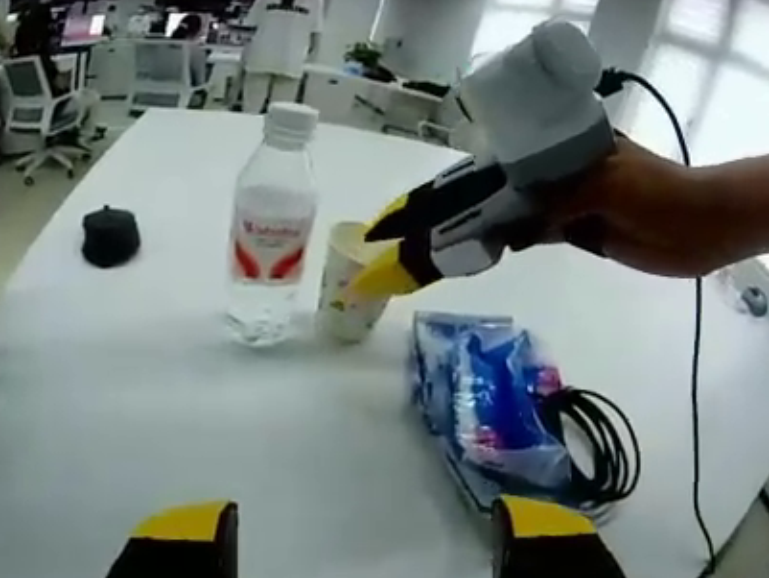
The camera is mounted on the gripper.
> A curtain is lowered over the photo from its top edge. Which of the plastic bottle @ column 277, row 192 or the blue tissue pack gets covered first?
the plastic bottle
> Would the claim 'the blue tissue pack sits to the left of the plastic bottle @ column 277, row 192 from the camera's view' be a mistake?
yes
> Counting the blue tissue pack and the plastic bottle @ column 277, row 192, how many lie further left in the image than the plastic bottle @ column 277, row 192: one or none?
none
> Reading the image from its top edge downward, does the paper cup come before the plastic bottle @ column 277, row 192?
no
